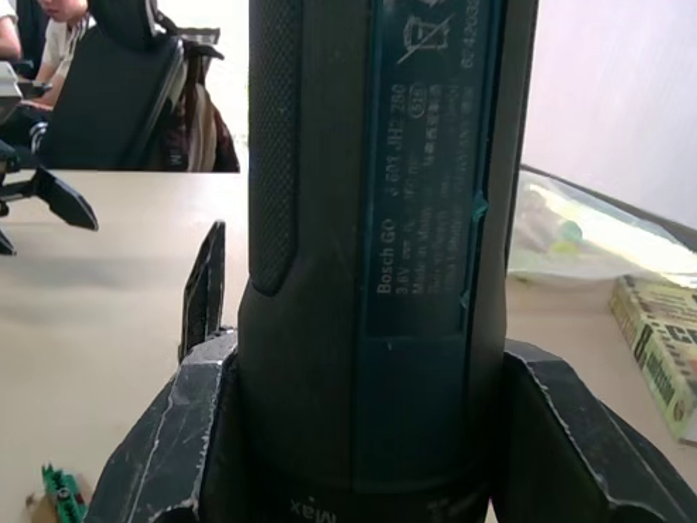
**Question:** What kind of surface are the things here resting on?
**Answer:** A pale, light-coloured tabletop

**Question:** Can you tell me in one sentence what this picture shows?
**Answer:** A dark Bosch Go tool is held upright between black gripper fingers over a pale tabletop, with a clear plastic bag, a small box and seated people in view behind it.

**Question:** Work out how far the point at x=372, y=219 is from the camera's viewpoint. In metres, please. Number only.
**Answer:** 0.061

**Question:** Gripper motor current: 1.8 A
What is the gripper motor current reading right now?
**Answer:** The gripper motor current is 1.8 A.

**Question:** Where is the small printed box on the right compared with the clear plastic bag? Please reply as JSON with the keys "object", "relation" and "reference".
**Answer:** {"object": "small printed box", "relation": "next to", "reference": "clear plastic bag"}

